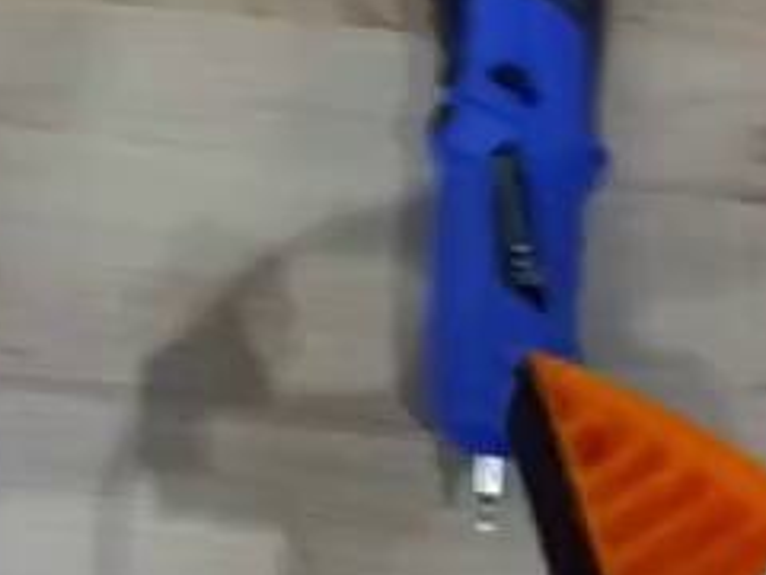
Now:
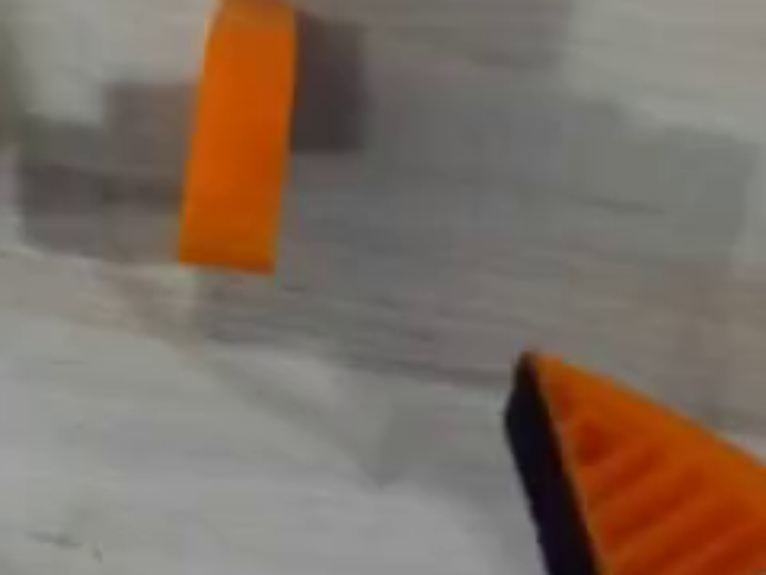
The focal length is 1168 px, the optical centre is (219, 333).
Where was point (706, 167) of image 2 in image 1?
[207, 198]
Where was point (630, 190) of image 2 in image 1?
[153, 219]
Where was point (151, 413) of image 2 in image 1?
out of view
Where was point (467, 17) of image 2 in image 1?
[15, 97]
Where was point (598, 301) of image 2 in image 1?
[145, 312]
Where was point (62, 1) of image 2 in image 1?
out of view
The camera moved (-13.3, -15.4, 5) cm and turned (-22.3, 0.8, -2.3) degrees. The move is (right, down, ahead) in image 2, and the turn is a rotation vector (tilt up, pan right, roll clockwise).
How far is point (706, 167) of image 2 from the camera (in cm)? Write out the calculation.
Match in image 1: (207, 198)
Lens distortion: small
With the camera's turn undone = (207, 198) rotated by (22.3, -0.8, 2.3) degrees = (204, -312)
Parallax in x = 204 - 706 = -502 px
Pixels from centre = 204 - 219 = -15 px
Depth = (focal length * move right - pixels from centre * move ahead) / parallax = (1168 * (-13.3) - (-15) * 5) / (-502) = (-15534.4 - (-75)) / (-502) = -15459.4 / (-502) = 30.8 cm
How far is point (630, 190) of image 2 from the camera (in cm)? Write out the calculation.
Match in image 1: (153, 219)
Lens distortion: small
With the camera's turn undone = (153, 219) rotated by (22.3, -0.8, 2.3) degrees = (142, -288)
Parallax in x = 142 - 630 = -488 px
Pixels from centre = 142 - 219 = -77 px
Depth = (focal length * move right - pixels from centre * move ahead) / parallax = (1168 * (-13.3) - (-77) * 5) / (-488) = (-15534.4 - (-385)) / (-488) = -15149.4 / (-488) = 31.0 cm
